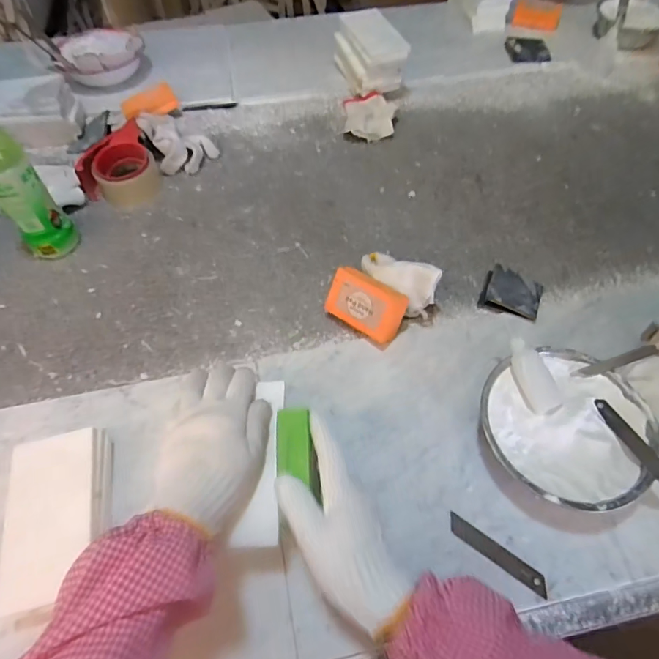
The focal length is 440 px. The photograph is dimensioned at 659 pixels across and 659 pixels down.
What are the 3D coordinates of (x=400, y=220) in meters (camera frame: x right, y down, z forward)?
(0.111, -0.170, 0.687)

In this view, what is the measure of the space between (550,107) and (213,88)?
66.8 centimetres

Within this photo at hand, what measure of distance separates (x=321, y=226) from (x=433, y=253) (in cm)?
17.4

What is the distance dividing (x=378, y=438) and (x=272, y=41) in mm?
966

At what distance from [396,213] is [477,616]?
21.51 inches

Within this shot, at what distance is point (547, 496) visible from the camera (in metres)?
0.402

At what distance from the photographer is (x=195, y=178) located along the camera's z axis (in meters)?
0.738

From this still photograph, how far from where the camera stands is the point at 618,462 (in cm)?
42.6

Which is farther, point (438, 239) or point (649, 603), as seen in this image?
point (438, 239)

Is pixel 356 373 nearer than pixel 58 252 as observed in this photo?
Yes

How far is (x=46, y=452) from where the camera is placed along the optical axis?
16.92 inches

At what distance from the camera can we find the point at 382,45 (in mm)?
795

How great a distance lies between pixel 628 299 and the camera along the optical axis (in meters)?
0.594

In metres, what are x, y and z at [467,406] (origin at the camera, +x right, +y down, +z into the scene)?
(0.156, 0.087, 0.499)

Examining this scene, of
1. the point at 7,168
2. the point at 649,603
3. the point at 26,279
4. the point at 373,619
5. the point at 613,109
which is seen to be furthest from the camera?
the point at 613,109

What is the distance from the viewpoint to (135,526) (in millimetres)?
309

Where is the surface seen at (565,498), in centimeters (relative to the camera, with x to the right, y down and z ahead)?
(21.4, 15.3, 39.9)

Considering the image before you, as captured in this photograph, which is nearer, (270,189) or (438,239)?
(438,239)

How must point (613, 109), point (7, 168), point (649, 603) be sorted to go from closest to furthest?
1. point (649, 603)
2. point (7, 168)
3. point (613, 109)

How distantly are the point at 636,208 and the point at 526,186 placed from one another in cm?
17.4

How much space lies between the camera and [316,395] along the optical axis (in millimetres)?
505

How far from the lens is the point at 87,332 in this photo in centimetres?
57.0

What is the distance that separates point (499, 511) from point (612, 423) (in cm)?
14.3
